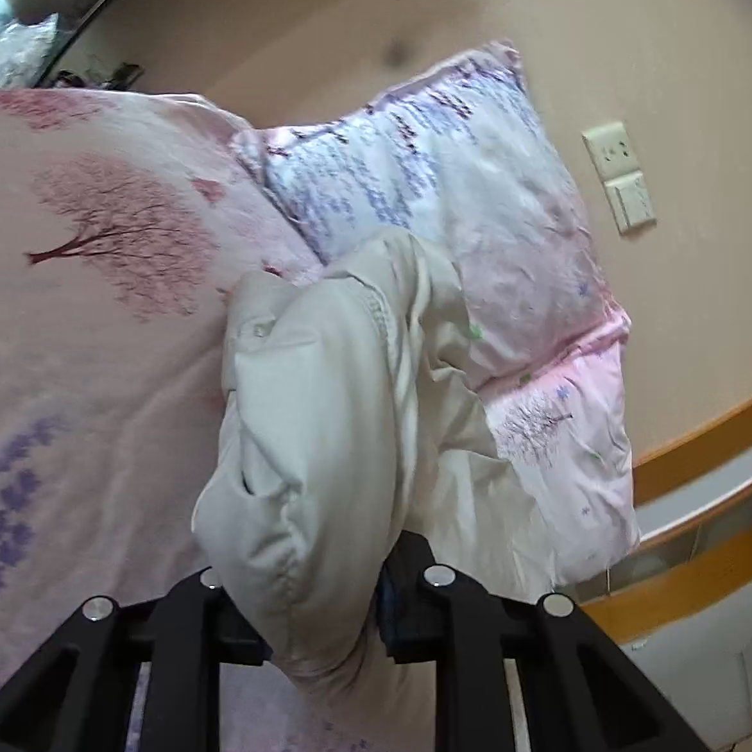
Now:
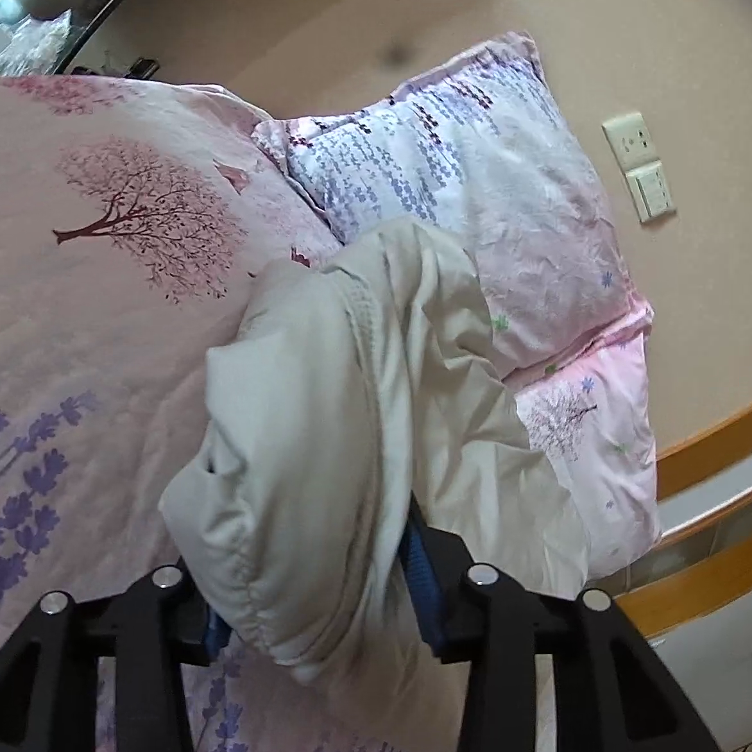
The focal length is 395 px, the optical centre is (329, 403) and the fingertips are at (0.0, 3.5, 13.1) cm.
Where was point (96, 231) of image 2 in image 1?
[68, 251]
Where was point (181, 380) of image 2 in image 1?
[147, 398]
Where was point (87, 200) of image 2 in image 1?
[59, 220]
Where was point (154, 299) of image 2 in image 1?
[123, 318]
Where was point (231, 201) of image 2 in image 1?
[204, 215]
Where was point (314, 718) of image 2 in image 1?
[281, 720]
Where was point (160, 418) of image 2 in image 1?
[127, 436]
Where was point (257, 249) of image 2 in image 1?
[228, 263]
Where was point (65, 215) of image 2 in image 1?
[37, 236]
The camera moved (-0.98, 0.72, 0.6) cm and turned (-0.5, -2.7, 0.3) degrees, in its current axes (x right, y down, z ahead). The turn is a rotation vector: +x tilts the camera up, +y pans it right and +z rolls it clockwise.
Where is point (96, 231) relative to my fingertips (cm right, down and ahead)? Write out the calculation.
Match in image 1: (68, 251)
Lens distortion: too large to triangulate
Estimated depth ≈ 15.2 cm
Right of the camera ≈ -11.2 cm
Down from the camera ≈ -8.3 cm
From the fingertips = (right, down, depth) − fingertips = (-11.2, -8.3, 15.2) − (0.0, 3.5, 13.1) = (-11.2, -11.8, 2.1) cm
Between the fingers? no
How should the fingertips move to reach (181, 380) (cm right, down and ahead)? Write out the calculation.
Match in image 1: (147, 398)
Lens distortion: small
With the camera's turn undone = (147, 398) rotated by (0.5, 2.7, -0.3) degrees = (169, 396)
Disparity in y = 396 − 380 = 16 px
Pixels from centre = 396 − 403 = -7 px
Depth = (focal length × move down − pixels from centre × move ahead) / disparity = (395 × 0.72 − (-7) × 0.6) / 16 = (284.4 − (-4.2)) / 16 = 288.6 / 16 = 18.0 cm
Right of the camera ≈ -7.1 cm
Down from the camera ≈ -1.1 cm
From the fingertips = (right, down, depth) − fingertips = (-7.1, -1.1, 18.0) − (0.0, 3.5, 13.1) = (-7.1, -4.6, 4.9) cm
Between the fingers? no
